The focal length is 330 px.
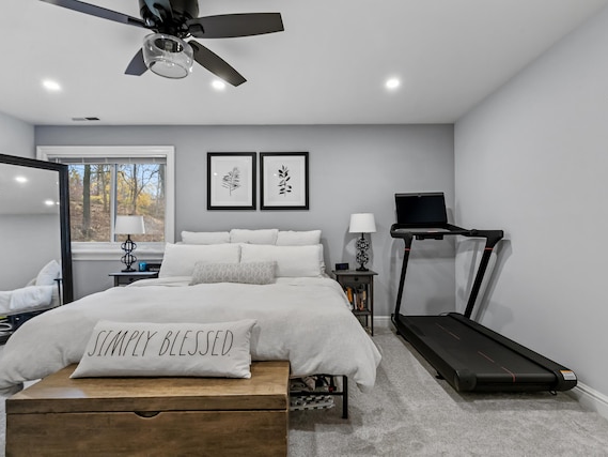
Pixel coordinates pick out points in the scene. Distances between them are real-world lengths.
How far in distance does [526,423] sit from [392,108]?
3061 mm

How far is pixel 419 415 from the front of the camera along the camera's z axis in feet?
6.85

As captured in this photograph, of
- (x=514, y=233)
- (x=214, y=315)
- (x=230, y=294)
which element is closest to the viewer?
(x=214, y=315)

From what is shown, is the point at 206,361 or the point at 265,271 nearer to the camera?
the point at 206,361

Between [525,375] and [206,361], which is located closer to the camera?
[206,361]

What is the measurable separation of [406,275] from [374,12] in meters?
3.01

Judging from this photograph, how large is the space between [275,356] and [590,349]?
208 centimetres

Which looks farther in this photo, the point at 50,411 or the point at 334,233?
the point at 334,233

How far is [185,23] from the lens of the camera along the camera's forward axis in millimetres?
1786

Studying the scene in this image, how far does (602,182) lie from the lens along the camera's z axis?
6.88 feet

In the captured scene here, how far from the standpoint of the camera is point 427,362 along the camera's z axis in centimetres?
281

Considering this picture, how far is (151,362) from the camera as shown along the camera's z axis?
168 centimetres

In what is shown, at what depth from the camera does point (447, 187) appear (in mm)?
4237

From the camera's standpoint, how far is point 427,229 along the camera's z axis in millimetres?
3919

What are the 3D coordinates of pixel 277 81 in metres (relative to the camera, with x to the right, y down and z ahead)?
(-0.25, -1.35, 3.05)

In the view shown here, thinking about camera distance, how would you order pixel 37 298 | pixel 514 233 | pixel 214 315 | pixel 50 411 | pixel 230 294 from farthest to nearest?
pixel 37 298, pixel 514 233, pixel 230 294, pixel 214 315, pixel 50 411

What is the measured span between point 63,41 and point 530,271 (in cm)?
404

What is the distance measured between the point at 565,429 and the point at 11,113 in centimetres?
584

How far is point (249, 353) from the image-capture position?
1.82 meters

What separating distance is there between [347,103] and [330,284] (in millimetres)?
1926

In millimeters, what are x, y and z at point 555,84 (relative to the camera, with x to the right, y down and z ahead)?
(1910, -1097, 2505)

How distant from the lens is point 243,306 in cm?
210

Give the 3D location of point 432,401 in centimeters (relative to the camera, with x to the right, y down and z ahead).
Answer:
(88, 118, 226)
